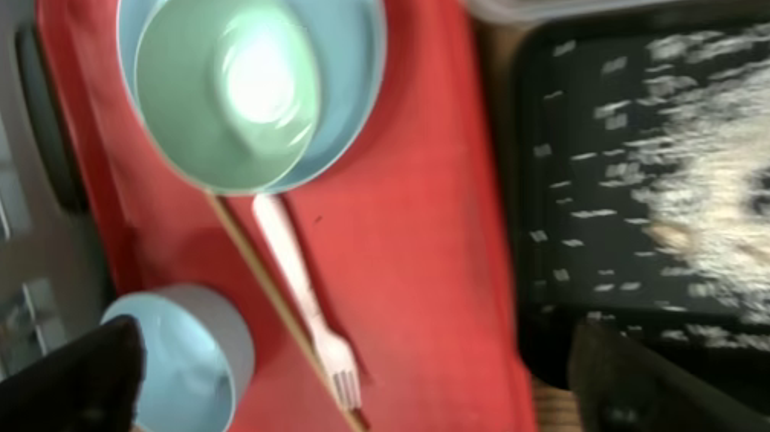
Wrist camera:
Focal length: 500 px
Sideways and up-down adjustment to point the claw at the white fork (mm)? Roughly is fine.
15mm left, then 190mm down
In this picture, the chopstick is left of the gripper or right?
left
What is the projected distance from the fingertips to the white fork along the approach direction (mm)? Roughly is fine.
about 182mm
